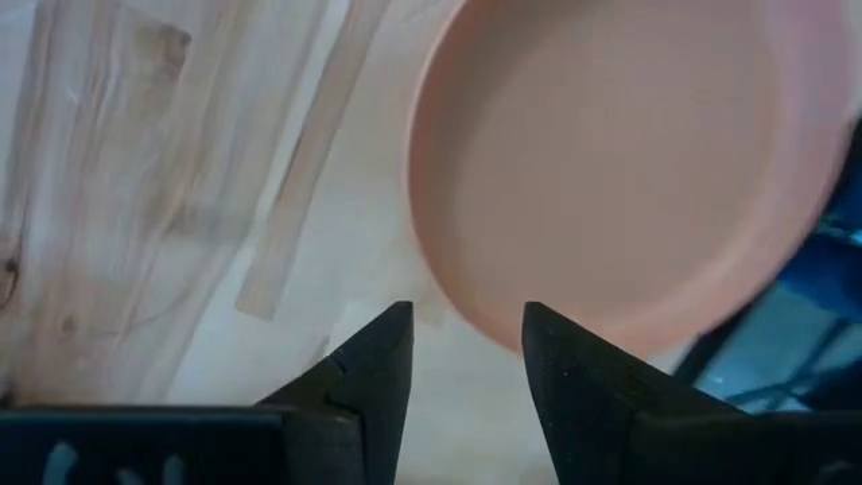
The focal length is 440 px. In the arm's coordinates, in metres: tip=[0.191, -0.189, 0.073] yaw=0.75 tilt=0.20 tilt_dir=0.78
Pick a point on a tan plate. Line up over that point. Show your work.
Tan plate: pixel (629, 121)
Where the gripper would land: (422, 232)
Error right in the picture ≈ 0.095 m
Error up in the picture ≈ 0.042 m
Picture right, in the arm's axes = (cos(yaw), sin(yaw)) = (cos(0.75), sin(0.75)) = (0.732, 0.682)
Picture up, in the arm's axes = (-sin(yaw), cos(yaw)) = (-0.682, 0.732)
Move = error right × picture right + error up × picture up = 0.095 × (0.732, 0.682) + 0.042 × (-0.682, 0.732) = (0.041, 0.096) m
Target = tip + move = (0.191, -0.189) + (0.041, 0.096) = (0.232, -0.093) m
Length of the move = √(0.041² + 0.096²) = 0.104 m
Already lined up (within 0.02 m)? 0.104 ≥ 0.02, so no
